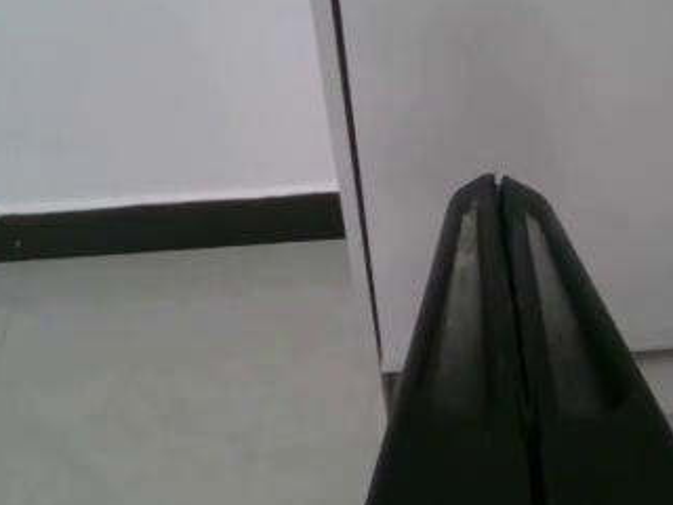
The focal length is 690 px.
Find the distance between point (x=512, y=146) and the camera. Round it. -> Somewhere near 15 in.
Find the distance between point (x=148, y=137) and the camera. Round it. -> Somewhere near 30 in.
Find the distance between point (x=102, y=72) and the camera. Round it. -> Somewhere near 28 in.
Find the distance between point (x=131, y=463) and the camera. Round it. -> Somewhere near 28 in.
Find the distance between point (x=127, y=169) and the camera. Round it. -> Somewhere near 31 in.
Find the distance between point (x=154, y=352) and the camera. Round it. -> Somewhere near 31 in.
